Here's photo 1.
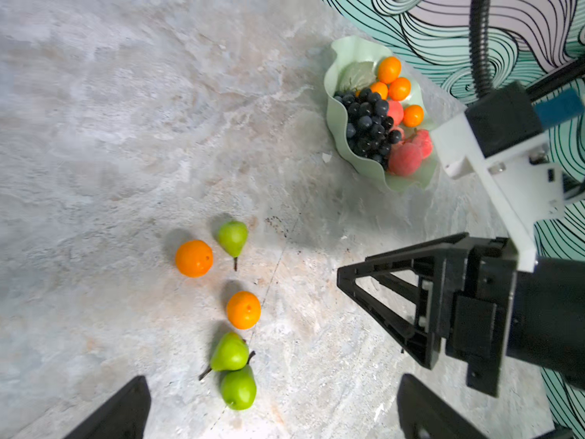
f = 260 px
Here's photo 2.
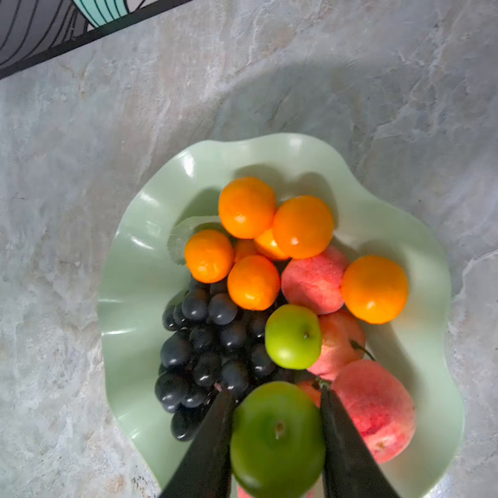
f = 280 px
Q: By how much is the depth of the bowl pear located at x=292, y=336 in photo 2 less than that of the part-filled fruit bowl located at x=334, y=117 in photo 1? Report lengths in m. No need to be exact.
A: 0.20m.
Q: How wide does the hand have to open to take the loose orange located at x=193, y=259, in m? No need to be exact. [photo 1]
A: Approx. 0.03m.
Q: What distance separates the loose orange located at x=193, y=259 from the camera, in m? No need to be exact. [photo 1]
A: Approx. 0.22m.
